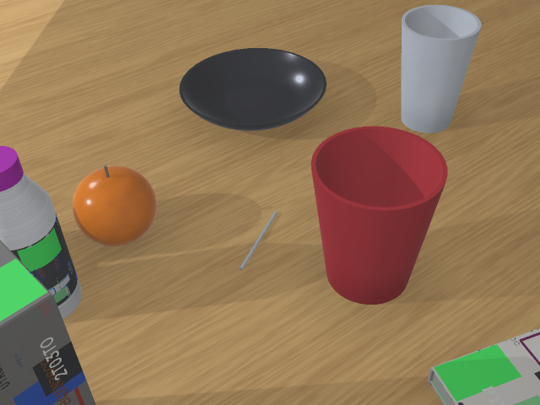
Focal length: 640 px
Find the depth of the cup at [434, 63]. Answer: About 22.0in
What depth would a depth sensor at the camera report for pixel [457, 92]? Answer: About 23.3in
Depth to the bowl at [252, 89], please. Answer: About 26.7in
Can you tell how far pixel [67, 276] is from the camera? Answer: About 17.6in
pixel [11, 339] further from lens than pixel [387, 164]
Reply YES or NO. Answer: NO
What is the distance between the camera and pixel [19, 236]? Answer: About 15.7in
Could you tell me how far apart the cup at [434, 63] and the bowl at [252, 89] really are? Answer: About 7.9in
Distance, pixel [457, 92] to pixel [67, 276]? Answer: About 14.8in
